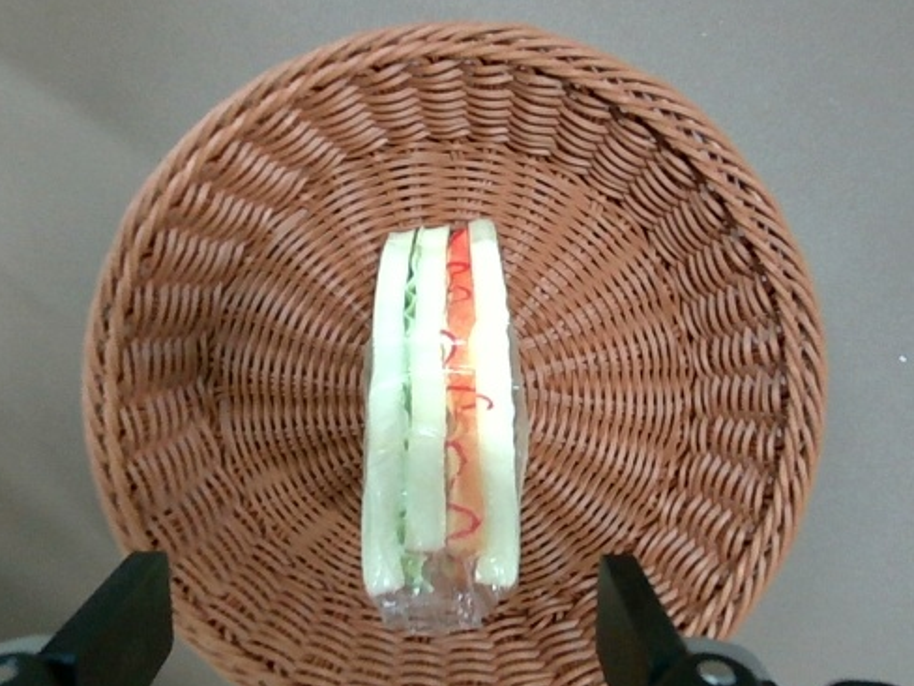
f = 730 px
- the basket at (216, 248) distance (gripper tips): 19.2 centimeters.
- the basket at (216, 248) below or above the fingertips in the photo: Above.
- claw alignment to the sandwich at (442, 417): Right 1.2 centimeters, up 1.1 centimeters.
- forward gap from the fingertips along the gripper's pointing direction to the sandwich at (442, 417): 8.1 centimeters.
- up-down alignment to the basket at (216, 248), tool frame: Up 6.3 centimeters.
